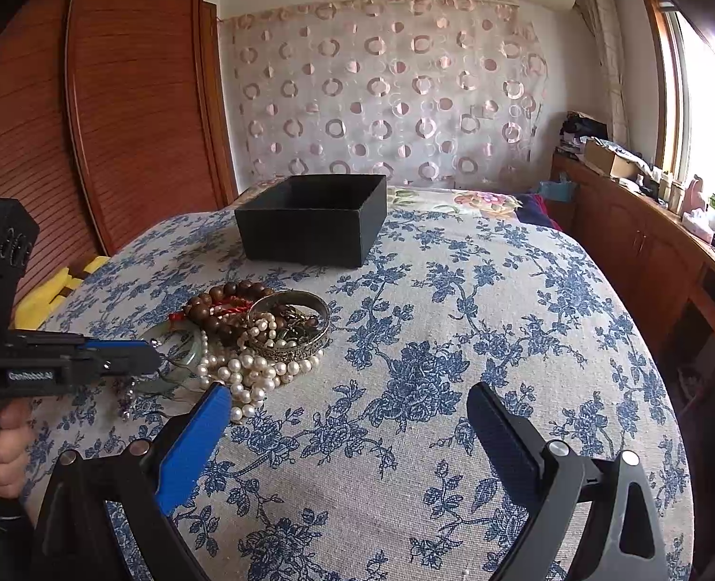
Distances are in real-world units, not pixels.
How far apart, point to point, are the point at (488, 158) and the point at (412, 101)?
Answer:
65.2 cm
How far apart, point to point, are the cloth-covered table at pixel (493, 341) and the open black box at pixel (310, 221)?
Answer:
17.7 cm
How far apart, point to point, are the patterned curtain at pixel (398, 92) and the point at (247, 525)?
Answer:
217.5 cm
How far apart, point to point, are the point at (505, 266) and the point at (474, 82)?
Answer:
195.6 cm
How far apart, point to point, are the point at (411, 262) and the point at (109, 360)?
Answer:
25.6 cm
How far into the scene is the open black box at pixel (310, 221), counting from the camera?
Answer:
25.1 cm
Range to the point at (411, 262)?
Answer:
27.5 cm
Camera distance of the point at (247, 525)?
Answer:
9.7 cm
